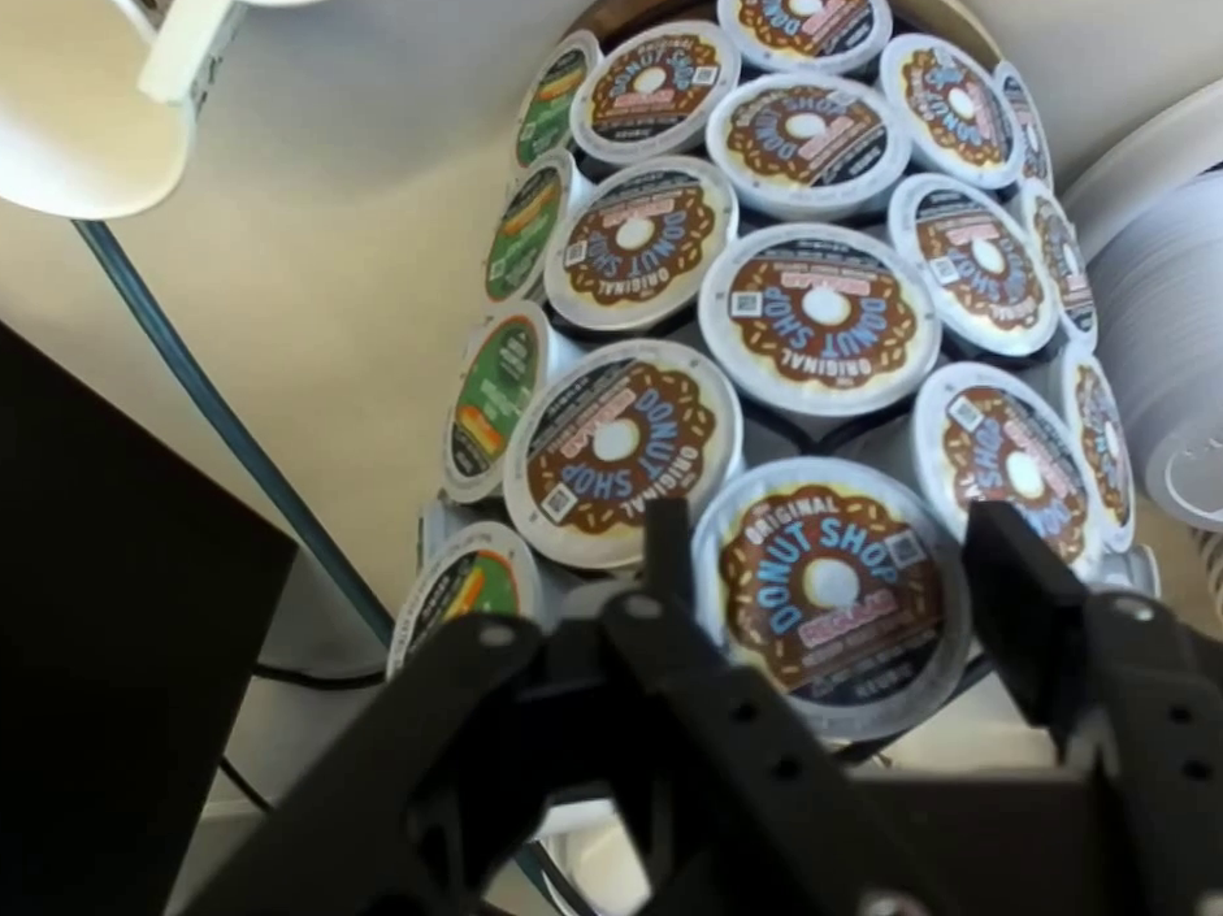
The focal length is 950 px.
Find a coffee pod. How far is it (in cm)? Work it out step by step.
Pixel: (833, 593)
Opposite edges: (725, 489), (950, 690)
Apparent size = sqrt((950 - 725)**2 + (690 - 489)**2) = 302 px
Physical size ~ 5.2 cm
Depth = focal length * physical size / apparent size = 950 * 5.2 / 302 = 16.4 cm
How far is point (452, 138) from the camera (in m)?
0.376
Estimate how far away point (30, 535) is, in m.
0.462
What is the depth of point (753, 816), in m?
0.081
